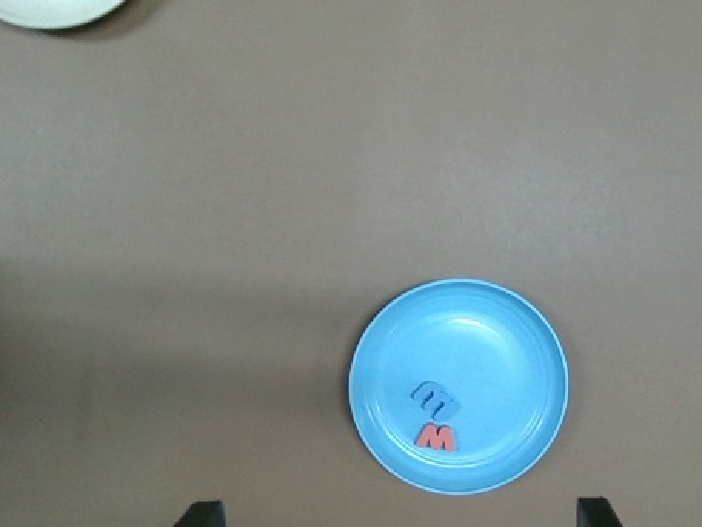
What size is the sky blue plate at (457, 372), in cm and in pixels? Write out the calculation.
Actual size: about 19.6 cm
Edge pixels: (350, 386), (567, 386)
Apparent size = 567 - 350 = 217 px
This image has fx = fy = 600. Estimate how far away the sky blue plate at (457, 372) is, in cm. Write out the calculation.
Depth = focal length * actual size / apparent size = 600 * 19.6 / 217 = 54.2 cm
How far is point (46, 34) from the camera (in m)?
0.521
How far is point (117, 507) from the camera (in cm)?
55.5
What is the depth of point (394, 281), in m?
0.549
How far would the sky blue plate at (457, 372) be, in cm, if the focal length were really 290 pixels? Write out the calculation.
Depth = focal length * actual size / apparent size = 290 * 19.6 / 217 = 26.2 cm
